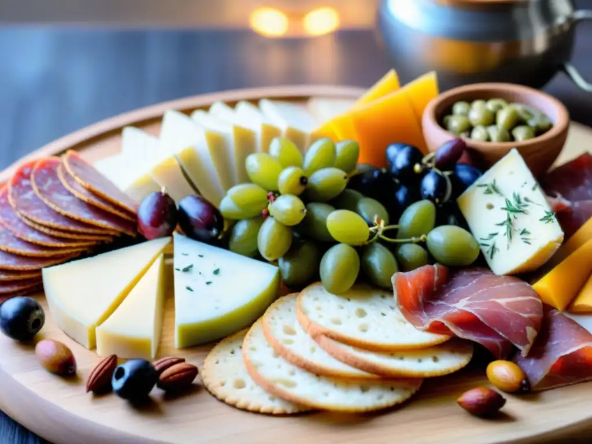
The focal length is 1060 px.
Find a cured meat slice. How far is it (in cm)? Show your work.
Position in the image: (470, 306)
Edges: (392, 285), (539, 323)
Size in pixels = √((539 - 392)² + (323 - 285)²) = 152 px
Actual size ≈ 6.2 cm
Distance = focal length × actual size / size in pixels = 1060 × 6.2 / 152 = 43.2 cm
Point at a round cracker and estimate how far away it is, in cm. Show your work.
Position in the image: (319, 385)
Edges: (244, 360), (410, 397)
Size in pixels = √((410 - 244)² + (397 - 360)²) = 170 px
Actual size ≈ 6.5 cm
Distance = focal length × actual size / size in pixels = 1060 × 6.5 / 170 = 40.5 cm
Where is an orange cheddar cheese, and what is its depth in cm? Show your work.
Position in the image: (386, 127)
Edges: (358, 159), (412, 104)
Size in pixels = √((412 - 358)² + (159 - 104)²) = 77 px
Actual size ≈ 3.8 cm
Distance = focal length × actual size / size in pixels = 1060 × 3.8 / 77 = 52.3 cm
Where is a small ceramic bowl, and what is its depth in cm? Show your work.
Position in the image: (495, 151)
Edges: (424, 113), (566, 134)
Size in pixels = √((566 - 424)² + (134 - 113)²) = 144 px
Actual size ≈ 6.8 cm
Distance = focal length × actual size / size in pixels = 1060 × 6.8 / 144 = 50.1 cm
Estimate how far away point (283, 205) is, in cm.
44.9
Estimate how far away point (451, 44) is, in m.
0.572
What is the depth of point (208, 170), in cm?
50.8
